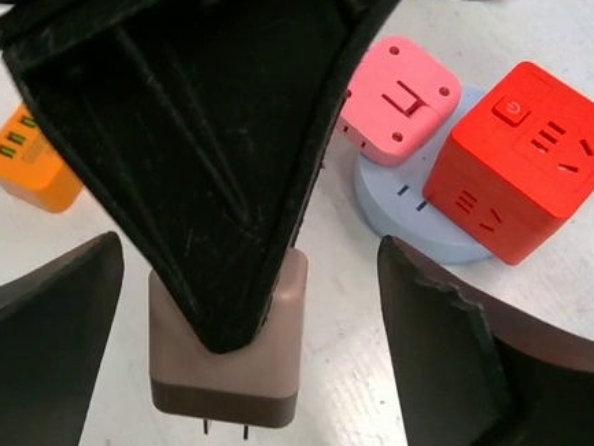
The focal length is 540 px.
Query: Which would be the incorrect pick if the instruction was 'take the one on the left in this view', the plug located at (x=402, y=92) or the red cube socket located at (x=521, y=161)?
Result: The red cube socket
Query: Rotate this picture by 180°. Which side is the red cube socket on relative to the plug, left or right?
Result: Left
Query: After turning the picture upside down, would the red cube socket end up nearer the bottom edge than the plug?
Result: No
